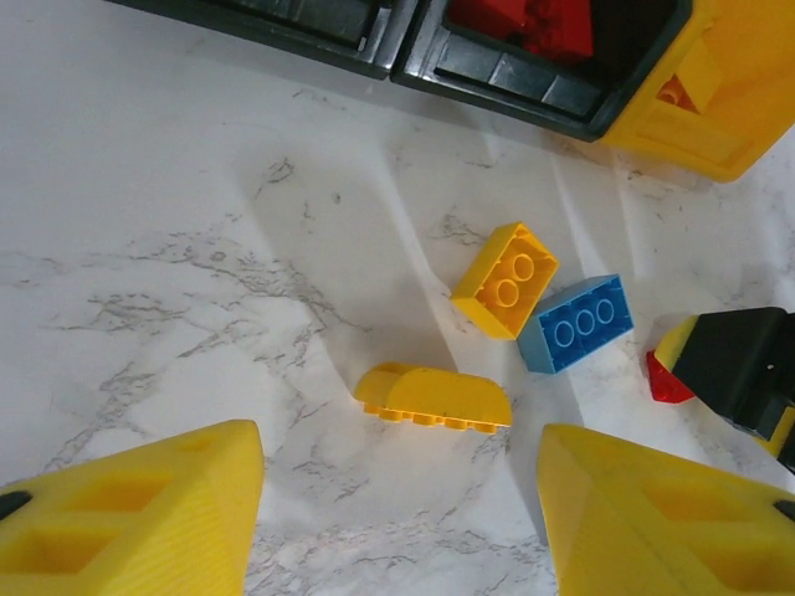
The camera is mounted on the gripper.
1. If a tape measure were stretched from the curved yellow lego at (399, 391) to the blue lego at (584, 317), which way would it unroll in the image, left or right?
right
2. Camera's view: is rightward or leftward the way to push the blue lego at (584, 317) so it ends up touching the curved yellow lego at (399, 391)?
leftward
